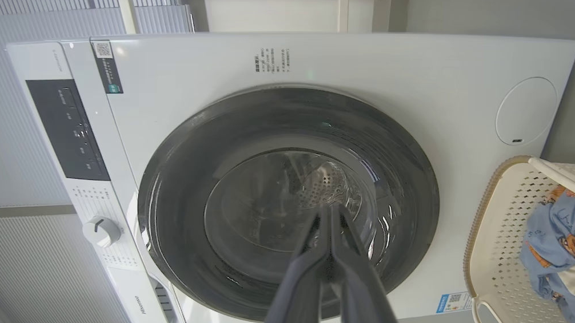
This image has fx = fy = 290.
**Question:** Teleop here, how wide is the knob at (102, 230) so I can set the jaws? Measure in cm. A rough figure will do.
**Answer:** Probably around 5 centimetres.

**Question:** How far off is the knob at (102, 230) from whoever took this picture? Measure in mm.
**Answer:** The knob at (102, 230) sits about 433 millimetres away.

